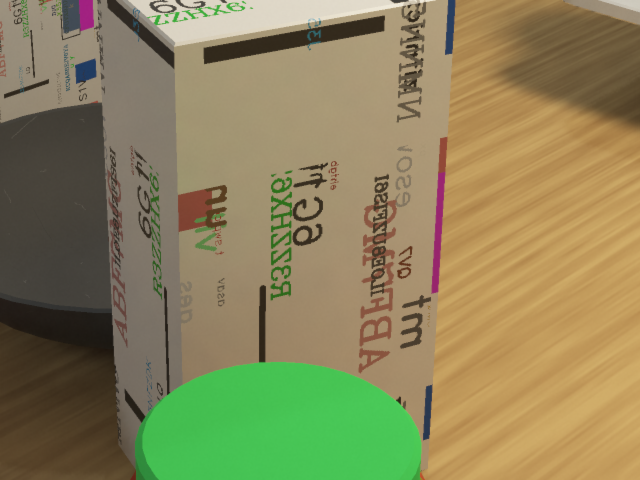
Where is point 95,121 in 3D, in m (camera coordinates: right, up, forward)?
(-0.099, 0.052, 0.758)

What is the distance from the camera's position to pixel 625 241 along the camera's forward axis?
2.454 ft

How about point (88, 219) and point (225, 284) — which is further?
point (88, 219)

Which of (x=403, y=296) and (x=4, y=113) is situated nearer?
(x=403, y=296)

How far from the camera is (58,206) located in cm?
74.2

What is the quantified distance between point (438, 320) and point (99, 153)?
17.5 centimetres

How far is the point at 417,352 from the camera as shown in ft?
1.882

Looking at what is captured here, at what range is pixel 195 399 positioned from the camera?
1.523 ft

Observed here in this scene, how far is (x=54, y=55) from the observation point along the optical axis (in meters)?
0.813

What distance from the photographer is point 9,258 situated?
711 millimetres

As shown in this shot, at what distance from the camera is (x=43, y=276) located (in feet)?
2.312

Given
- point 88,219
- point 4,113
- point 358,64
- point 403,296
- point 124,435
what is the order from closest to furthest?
1. point 358,64
2. point 403,296
3. point 124,435
4. point 88,219
5. point 4,113

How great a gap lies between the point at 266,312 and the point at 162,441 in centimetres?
9.7

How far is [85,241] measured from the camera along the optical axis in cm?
73.1

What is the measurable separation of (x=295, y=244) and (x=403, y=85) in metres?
0.059

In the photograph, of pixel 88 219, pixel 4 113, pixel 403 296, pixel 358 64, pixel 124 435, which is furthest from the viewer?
pixel 4 113

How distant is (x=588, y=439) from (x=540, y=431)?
17mm

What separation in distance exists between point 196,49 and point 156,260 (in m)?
0.078

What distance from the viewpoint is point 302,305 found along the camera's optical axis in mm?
542

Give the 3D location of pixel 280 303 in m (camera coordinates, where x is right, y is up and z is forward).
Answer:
(-0.012, -0.020, 0.537)

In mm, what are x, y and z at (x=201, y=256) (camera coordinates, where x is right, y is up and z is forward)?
(-35, -5, 515)

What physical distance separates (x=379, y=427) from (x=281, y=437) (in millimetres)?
26

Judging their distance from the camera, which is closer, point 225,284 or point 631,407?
point 225,284
